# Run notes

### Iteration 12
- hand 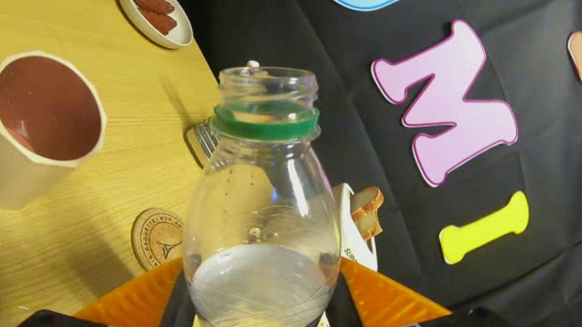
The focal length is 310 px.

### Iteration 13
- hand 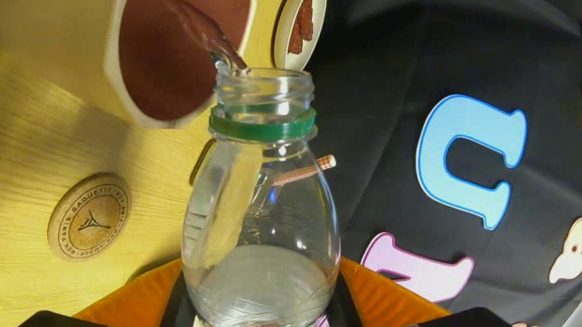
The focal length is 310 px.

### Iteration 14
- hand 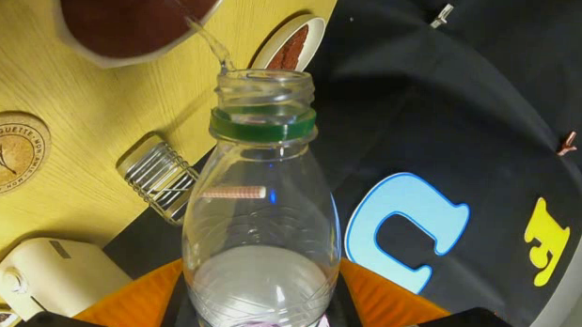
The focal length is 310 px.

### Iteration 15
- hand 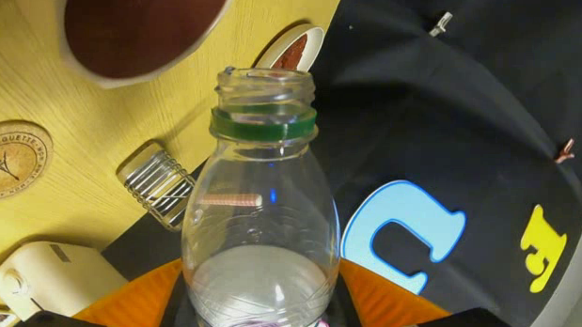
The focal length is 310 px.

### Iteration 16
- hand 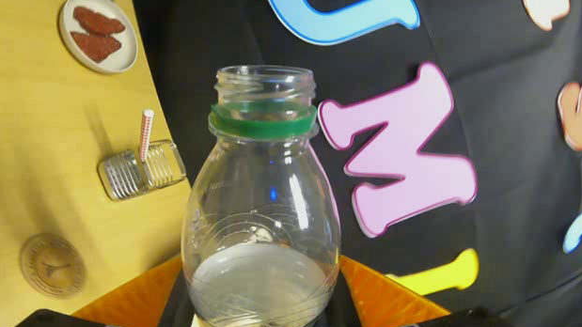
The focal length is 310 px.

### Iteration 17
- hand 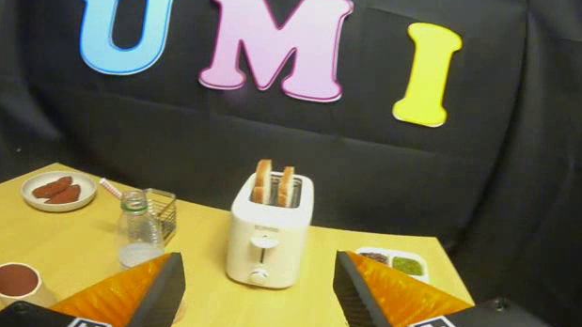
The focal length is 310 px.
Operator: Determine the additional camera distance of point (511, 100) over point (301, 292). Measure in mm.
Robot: 223 mm
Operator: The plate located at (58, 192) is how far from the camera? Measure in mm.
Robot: 606 mm
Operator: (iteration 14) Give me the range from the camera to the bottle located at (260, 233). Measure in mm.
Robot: 98 mm
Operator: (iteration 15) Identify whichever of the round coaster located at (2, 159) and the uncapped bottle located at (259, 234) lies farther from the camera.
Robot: The round coaster
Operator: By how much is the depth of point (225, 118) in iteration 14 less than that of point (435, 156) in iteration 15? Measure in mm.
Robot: 720 mm
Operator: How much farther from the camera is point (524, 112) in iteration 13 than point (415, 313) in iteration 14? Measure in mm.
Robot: 570 mm
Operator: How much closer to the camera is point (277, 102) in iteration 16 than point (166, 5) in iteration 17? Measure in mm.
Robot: 574 mm
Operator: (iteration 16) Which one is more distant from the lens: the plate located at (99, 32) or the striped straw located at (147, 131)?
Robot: The plate
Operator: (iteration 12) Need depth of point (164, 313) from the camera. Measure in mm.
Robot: 93 mm
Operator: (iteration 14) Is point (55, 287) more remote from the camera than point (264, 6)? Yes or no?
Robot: No
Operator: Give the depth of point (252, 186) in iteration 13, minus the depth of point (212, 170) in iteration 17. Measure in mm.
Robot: -711 mm
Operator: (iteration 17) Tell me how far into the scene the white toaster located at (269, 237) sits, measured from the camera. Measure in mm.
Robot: 438 mm
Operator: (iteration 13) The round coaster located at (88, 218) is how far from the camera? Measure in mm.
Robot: 222 mm
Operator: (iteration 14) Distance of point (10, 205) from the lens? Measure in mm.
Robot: 212 mm
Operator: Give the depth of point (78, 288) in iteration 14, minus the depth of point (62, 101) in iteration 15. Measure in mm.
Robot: 44 mm
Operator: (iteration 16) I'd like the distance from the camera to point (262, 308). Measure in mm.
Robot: 100 mm
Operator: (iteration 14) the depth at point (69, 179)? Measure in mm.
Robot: 285 mm
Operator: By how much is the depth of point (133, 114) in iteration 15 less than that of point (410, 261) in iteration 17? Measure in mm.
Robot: 266 mm
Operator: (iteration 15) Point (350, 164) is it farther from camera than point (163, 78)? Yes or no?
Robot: Yes
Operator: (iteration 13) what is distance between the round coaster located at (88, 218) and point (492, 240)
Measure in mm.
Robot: 799 mm
